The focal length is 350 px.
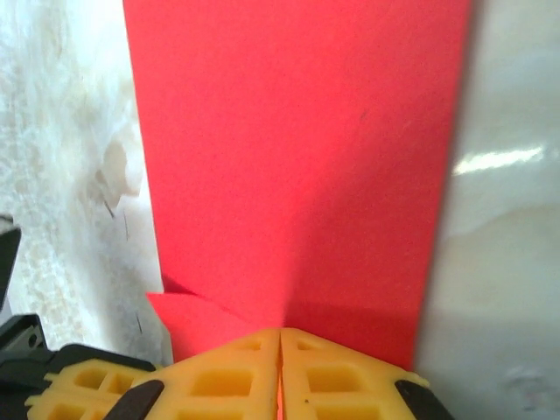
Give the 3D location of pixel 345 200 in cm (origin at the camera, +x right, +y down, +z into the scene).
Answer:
(1.4, -0.3, 7.3)

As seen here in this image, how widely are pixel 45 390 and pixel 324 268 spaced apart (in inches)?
4.47

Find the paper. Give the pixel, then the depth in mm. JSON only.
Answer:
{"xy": [297, 157], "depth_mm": 80}

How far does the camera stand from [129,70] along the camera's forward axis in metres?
0.12

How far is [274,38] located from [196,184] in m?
0.05

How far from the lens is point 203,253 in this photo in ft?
0.37

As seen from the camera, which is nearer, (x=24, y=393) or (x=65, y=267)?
(x=24, y=393)

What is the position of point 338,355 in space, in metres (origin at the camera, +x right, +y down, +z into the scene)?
(0.012, 0.030, 0.072)

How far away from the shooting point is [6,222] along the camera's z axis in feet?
0.37

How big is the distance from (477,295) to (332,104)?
0.147 feet

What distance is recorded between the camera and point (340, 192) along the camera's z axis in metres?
0.07

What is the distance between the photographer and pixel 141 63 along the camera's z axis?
117 millimetres

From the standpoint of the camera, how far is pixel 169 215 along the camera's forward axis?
123 millimetres

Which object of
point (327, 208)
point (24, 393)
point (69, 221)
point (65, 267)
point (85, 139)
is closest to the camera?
point (327, 208)

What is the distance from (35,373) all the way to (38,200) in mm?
178

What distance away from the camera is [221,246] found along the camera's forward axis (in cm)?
10.6

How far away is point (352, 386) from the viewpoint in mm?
71

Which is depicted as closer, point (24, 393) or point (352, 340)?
point (352, 340)
